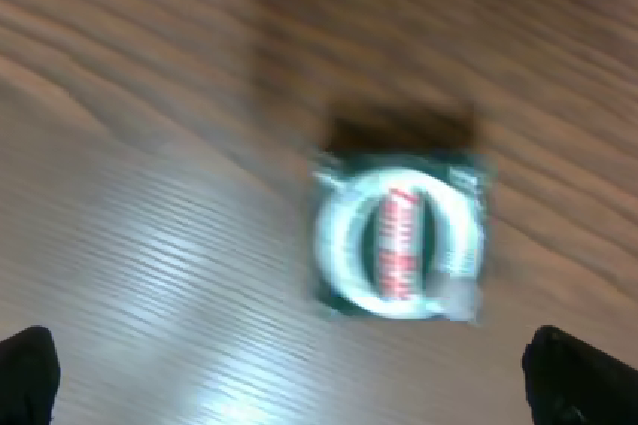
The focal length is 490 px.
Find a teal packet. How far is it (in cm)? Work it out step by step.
Location: (400, 200)
Opposite edges: (395, 318), (401, 153)
Span in the image = √((401 - 395)² + (318 - 153)²) = 165 px
Actual span ≈ 6.3 cm
Depth = focal length × actual span / span in the image = 490 × 6.3 / 165 = 18.7 cm
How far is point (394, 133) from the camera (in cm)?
19.5
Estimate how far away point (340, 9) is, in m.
0.19
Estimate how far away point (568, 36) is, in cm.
18.6
